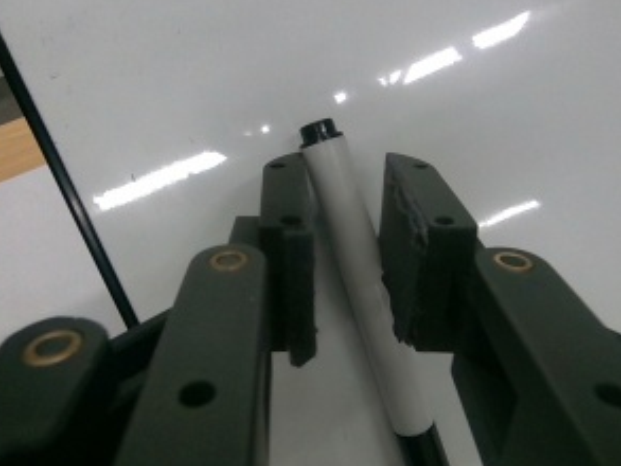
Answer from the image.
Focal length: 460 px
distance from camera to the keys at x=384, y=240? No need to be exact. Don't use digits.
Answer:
keys not found
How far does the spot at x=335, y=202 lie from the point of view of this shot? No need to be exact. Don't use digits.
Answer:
ten centimetres
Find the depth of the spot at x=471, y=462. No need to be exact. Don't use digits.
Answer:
eleven centimetres
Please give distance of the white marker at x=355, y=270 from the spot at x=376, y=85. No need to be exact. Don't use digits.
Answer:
four centimetres
